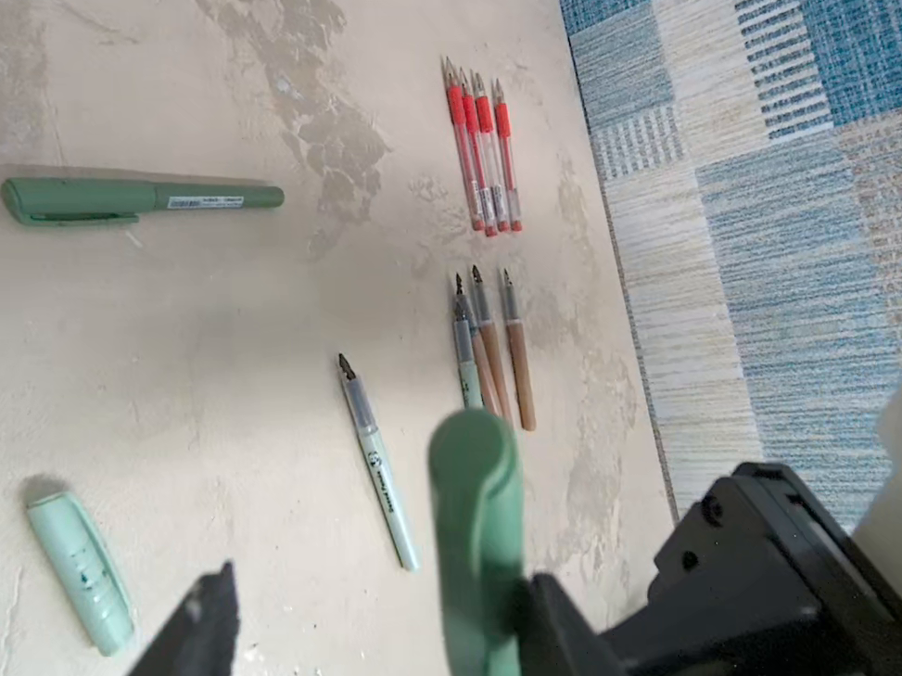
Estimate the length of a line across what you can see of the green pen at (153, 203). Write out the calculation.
Real size ≈ 12.5 cm
Edges: (2, 200), (270, 207)
Size in pixels = √((270 - 2)² + (207 - 200)²) = 268 px
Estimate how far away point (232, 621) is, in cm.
7.8
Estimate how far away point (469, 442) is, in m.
0.08
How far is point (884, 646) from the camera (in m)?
0.13
